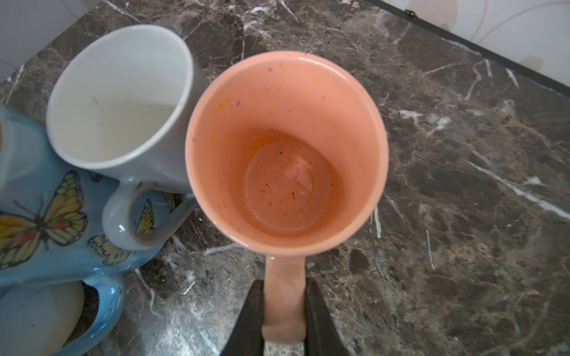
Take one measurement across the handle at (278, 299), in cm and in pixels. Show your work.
True span ≈ 1.6 cm
Edge pixels: (264, 299), (303, 300)
Apparent span = √((303 - 264)² + (300 - 299)²) = 39 px
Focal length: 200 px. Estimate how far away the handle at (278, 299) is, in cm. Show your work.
Distance from the camera = focal length · true span / apparent span = 200 · 1.6 / 39 = 8.2 cm
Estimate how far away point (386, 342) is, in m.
0.142
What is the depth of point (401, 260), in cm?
15.5
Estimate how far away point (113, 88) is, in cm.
12.4
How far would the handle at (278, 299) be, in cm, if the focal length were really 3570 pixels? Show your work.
Distance from the camera = focal length · true span / apparent span = 3570 · 1.6 / 39 = 146.5 cm
